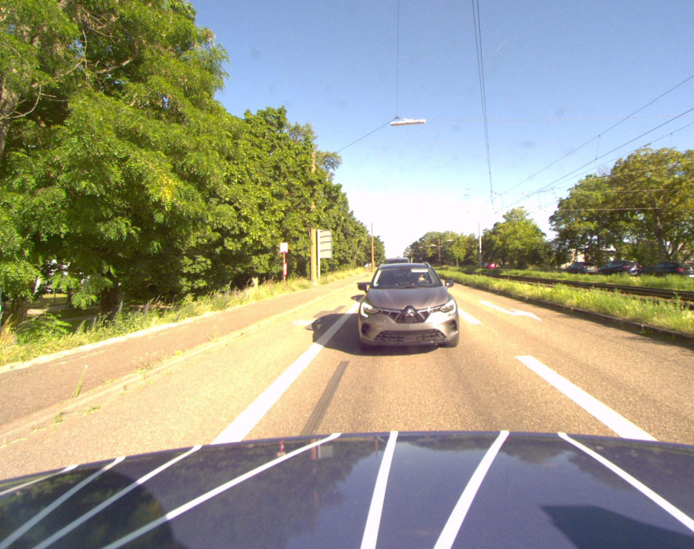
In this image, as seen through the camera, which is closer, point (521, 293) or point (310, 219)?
point (521, 293)

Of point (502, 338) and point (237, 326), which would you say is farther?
point (237, 326)

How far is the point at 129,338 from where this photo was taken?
29.2 ft

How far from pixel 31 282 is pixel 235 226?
231 inches

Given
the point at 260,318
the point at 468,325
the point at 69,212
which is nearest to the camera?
the point at 69,212

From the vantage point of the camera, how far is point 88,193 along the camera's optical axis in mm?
6267

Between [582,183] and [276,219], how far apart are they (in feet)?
143

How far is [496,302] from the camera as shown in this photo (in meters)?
12.6

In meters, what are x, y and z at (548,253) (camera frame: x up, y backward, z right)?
(3.87, -56.37, 38.00)

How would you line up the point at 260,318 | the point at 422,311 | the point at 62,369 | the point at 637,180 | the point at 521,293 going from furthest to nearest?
the point at 637,180, the point at 521,293, the point at 260,318, the point at 62,369, the point at 422,311

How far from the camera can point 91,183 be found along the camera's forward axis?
6264 mm

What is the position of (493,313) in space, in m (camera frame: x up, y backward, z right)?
(-1.27, -9.92, 4.75)

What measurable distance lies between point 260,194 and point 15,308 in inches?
299

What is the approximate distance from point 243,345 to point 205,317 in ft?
16.2

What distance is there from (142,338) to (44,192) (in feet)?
12.0

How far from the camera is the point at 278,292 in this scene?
19336mm

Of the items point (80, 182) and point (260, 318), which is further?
point (260, 318)

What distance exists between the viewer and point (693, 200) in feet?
98.6

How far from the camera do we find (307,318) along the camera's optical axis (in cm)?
1124

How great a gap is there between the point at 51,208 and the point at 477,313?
1036 centimetres

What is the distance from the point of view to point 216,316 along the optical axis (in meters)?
12.2

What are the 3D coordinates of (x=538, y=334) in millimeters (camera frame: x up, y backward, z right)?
(-1364, -6864, 4371)

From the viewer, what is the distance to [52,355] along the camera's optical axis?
23.8 ft
